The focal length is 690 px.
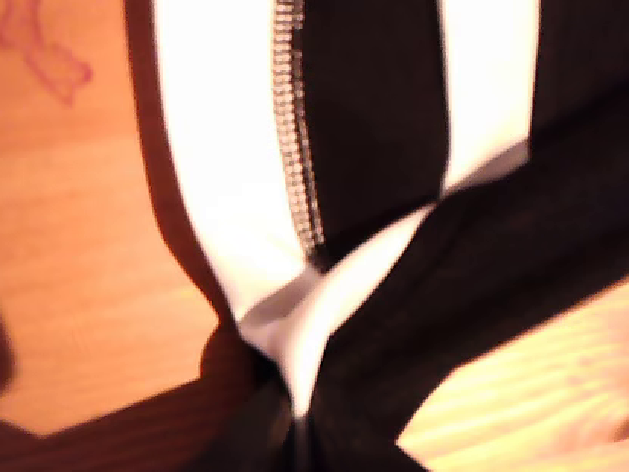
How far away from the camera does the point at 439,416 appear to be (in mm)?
151

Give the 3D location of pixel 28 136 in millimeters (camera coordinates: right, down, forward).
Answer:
(-59, -21, 140)

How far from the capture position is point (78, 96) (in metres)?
0.142

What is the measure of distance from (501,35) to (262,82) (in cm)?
6.0

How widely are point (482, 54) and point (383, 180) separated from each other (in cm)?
3.9

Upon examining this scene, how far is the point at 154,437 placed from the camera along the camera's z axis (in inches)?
5.50

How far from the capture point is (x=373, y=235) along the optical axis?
16.0cm

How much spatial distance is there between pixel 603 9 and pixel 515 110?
3.6 cm

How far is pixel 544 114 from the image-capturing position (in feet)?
0.573

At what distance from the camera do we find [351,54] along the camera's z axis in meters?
0.160

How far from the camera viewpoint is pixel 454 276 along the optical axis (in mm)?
163

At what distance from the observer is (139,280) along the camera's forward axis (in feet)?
0.464

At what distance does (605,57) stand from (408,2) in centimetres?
5.4

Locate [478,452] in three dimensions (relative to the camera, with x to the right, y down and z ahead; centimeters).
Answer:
(3.6, 4.8, 15.3)

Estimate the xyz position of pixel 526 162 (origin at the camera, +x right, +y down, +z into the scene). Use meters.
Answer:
(0.052, -0.018, 0.172)

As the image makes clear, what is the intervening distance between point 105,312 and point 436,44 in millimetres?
97

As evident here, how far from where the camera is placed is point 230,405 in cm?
14.2

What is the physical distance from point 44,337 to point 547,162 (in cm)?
12.3
